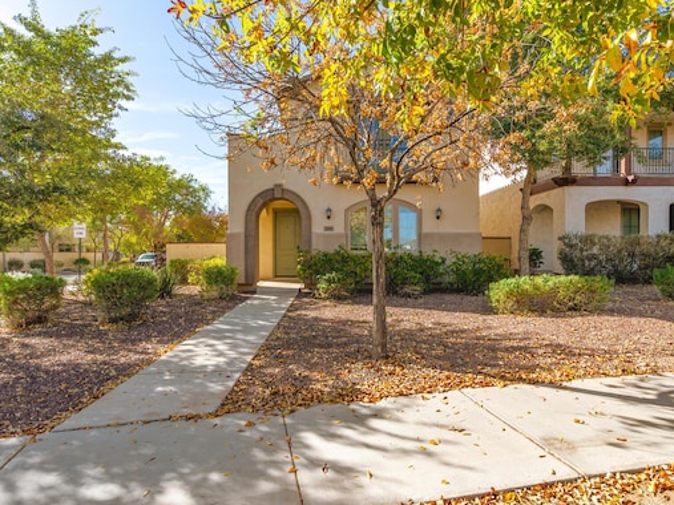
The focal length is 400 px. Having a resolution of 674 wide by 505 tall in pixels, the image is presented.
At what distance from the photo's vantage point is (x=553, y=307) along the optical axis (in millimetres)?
8373

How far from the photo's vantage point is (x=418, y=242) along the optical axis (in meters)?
12.6

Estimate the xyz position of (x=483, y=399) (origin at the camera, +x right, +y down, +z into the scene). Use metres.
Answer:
(1.45, 1.46, 3.94)

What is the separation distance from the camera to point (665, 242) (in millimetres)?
12631

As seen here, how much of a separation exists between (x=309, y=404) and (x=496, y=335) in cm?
397

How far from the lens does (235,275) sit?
11438 mm

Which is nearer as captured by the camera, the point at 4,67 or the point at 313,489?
the point at 313,489

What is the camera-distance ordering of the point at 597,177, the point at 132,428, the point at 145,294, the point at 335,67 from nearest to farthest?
the point at 132,428, the point at 335,67, the point at 145,294, the point at 597,177

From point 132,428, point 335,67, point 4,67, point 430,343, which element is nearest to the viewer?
point 132,428

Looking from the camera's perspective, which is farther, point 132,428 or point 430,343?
point 430,343

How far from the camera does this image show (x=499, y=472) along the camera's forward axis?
8.85 ft

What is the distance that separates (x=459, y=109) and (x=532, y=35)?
1.21m

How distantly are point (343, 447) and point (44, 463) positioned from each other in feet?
7.10

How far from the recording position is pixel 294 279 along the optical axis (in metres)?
14.7

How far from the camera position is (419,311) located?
8.96 metres

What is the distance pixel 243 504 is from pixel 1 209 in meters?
6.20

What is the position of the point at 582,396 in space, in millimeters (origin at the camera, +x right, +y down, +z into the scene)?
(2469, 1446, 3947)

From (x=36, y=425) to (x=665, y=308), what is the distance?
10.9 m

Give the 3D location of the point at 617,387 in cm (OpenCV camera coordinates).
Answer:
(298, 143, 416)

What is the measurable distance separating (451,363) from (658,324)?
4664 mm

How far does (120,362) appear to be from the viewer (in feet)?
18.3

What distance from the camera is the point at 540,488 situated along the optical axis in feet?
8.26

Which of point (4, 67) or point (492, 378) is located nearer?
point (492, 378)
